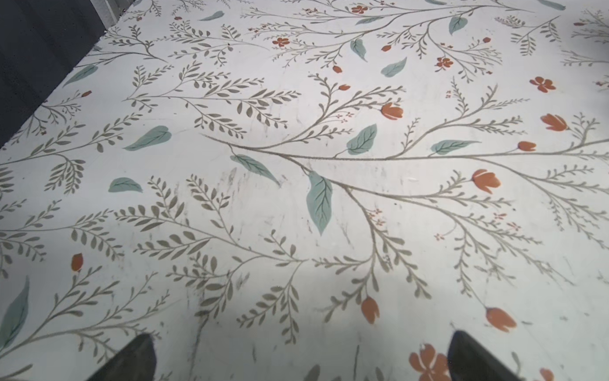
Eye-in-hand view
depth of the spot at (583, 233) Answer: I'd estimate 15.4 cm.
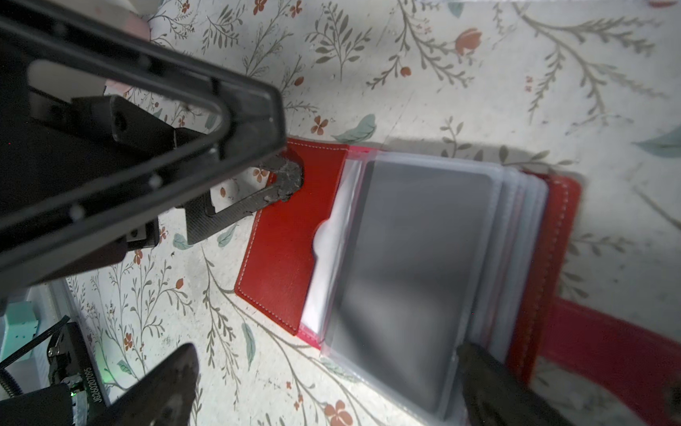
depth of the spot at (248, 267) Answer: I'd estimate 18.3 cm.
